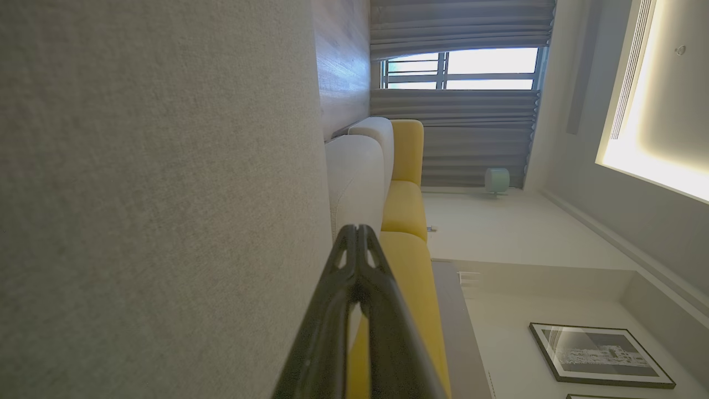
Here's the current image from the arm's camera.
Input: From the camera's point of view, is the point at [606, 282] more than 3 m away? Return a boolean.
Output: False
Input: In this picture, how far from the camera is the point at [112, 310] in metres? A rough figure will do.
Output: 0.1 m
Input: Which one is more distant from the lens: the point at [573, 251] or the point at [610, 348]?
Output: The point at [573, 251]
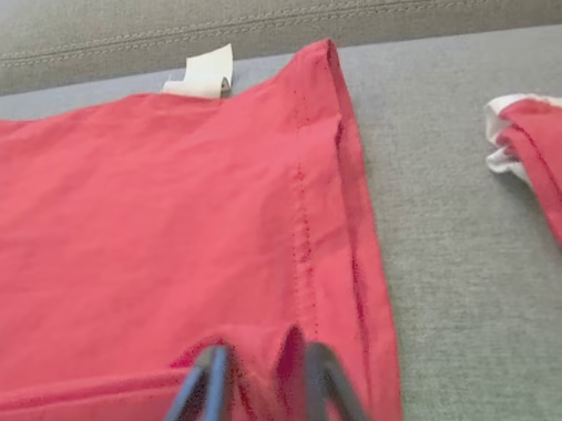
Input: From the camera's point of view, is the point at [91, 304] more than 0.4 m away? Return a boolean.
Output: False
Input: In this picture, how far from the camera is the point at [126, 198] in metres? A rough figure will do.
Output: 0.2 m
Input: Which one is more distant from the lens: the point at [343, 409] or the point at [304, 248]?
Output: The point at [304, 248]
